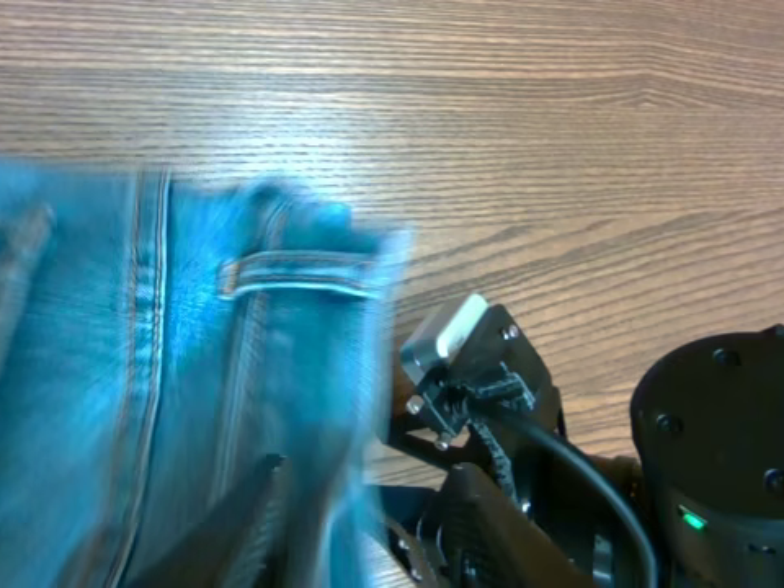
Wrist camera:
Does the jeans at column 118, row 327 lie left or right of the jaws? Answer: Left for the jeans at column 118, row 327.
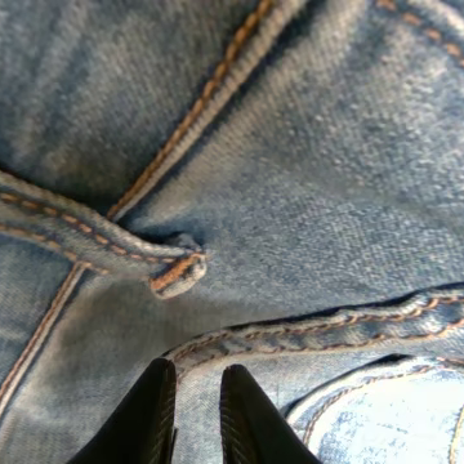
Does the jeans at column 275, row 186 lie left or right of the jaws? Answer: Right for the jeans at column 275, row 186.
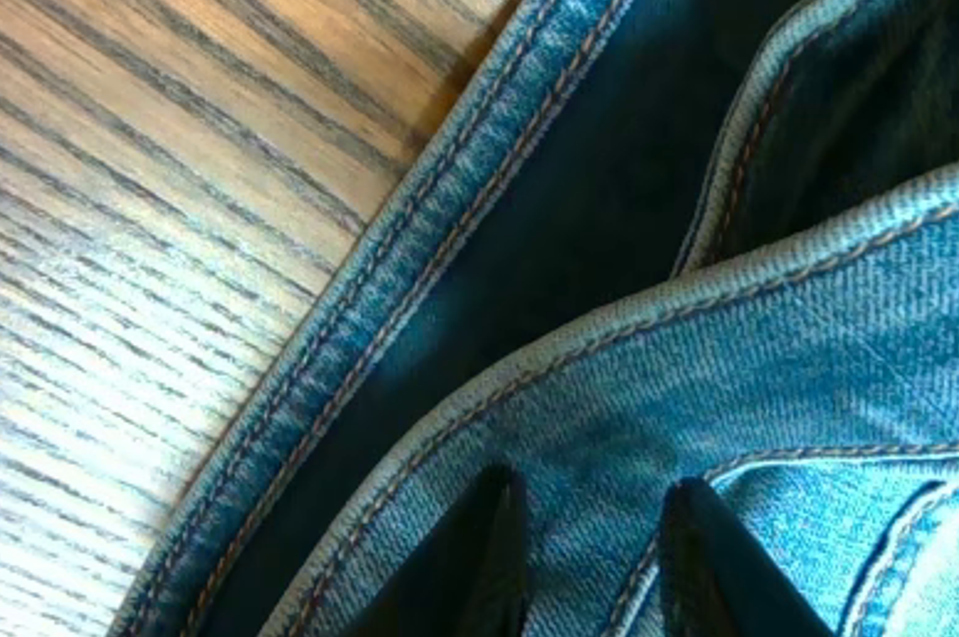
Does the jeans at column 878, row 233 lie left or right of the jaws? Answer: Right for the jeans at column 878, row 233.
